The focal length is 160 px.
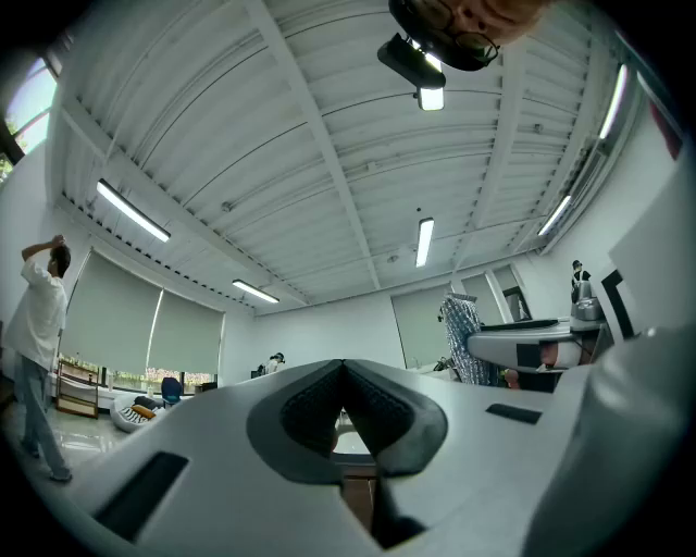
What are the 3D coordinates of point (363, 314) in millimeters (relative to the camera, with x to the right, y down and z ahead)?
(436, 852, 3780)

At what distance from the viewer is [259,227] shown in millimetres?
1979

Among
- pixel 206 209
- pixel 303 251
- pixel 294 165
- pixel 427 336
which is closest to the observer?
pixel 294 165

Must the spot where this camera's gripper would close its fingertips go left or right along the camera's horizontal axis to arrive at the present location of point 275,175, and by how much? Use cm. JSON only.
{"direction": "left", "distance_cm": 70.1}

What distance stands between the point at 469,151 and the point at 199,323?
18.289ft

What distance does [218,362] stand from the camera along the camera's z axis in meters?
3.15

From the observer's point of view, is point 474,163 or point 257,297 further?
point 257,297

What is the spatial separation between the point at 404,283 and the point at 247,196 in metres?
3.39

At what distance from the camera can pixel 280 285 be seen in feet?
10.41

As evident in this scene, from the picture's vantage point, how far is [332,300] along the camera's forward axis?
163.40 inches

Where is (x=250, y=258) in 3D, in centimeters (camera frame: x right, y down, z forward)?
(-156.6, -33.8, 249.5)

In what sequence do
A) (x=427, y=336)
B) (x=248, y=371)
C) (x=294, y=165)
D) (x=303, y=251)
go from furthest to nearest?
(x=248, y=371), (x=427, y=336), (x=303, y=251), (x=294, y=165)

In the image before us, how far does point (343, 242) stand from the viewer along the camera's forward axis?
2.47m

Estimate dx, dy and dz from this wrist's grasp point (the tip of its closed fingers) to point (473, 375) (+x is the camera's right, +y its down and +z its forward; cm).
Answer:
(13.1, 5.2, 2.5)

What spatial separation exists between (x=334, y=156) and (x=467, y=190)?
1.79 meters

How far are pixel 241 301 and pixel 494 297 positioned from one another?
649.9 centimetres

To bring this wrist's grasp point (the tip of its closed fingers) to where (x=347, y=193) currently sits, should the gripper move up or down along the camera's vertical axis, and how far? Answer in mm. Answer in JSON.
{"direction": "up", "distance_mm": 919}

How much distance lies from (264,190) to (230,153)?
518mm

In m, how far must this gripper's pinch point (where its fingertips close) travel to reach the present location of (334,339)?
3.87

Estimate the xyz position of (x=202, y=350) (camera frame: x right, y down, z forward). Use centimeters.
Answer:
(-326.5, 166.0, 288.2)

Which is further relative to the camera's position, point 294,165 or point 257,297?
point 257,297

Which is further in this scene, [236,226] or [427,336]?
[427,336]

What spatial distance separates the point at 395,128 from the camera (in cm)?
111.8

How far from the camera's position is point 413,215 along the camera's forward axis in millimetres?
2112

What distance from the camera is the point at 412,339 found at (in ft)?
10.83

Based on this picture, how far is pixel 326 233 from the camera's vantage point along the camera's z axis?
89.19 inches

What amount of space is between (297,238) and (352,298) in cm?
222.8
